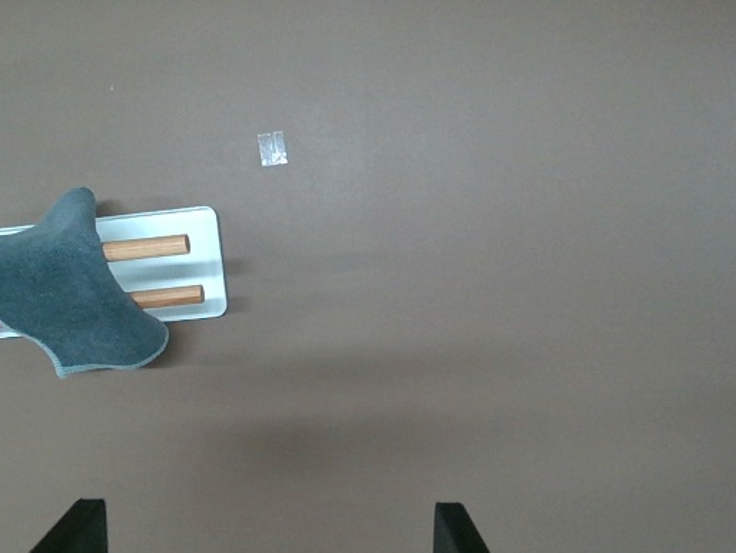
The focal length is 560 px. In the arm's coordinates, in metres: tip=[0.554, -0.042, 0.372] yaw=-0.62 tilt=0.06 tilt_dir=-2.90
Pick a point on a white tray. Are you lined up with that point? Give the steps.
White tray: pixel (199, 267)
Going straight down, the gripper lands at: (313, 314)
Gap right in the image ≈ -0.109 m
Gap up in the image ≈ 0.048 m
Image right, in the arm's axes = (cos(yaw), sin(yaw)) = (cos(-0.62), sin(-0.62)) = (0.814, -0.581)
Image up, in the arm's axes = (-sin(yaw), cos(yaw)) = (0.581, 0.814)
Move = gap right × image right + gap up × image up = -0.109 × (0.814, -0.581) + 0.048 × (0.581, 0.814) = (-0.061, 0.102) m
Target = tip + move = (0.554, -0.042) + (-0.061, 0.102) = (0.493, 0.060) m
Distance to move = √((-0.061)² + 0.102²) = 0.119 m
Lined up (within 0.02 m)? 0.119 ≥ 0.02, so no
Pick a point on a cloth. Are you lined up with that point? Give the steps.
Cloth: pixel (40, 281)
Going straight down, the gripper lands at: (313, 314)
Gap right in the image ≈ -0.198 m
Gap up in the image ≈ 0.048 m
Image right, in the arm's axes = (cos(yaw), sin(yaw)) = (cos(-0.62), sin(-0.62)) = (0.814, -0.581)
Image up, in the arm's axes = (-sin(yaw), cos(yaw)) = (0.581, 0.814)
Move = gap right × image right + gap up × image up = -0.198 × (0.814, -0.581) + 0.048 × (0.581, 0.814) = (-0.133, 0.154) m
Target = tip + move = (0.554, -0.042) + (-0.133, 0.154) = (0.421, 0.112) m
Distance to move = √((-0.133)² + 0.154²) = 0.203 m
Lined up (within 0.02 m)? 0.203 ≥ 0.02, so no
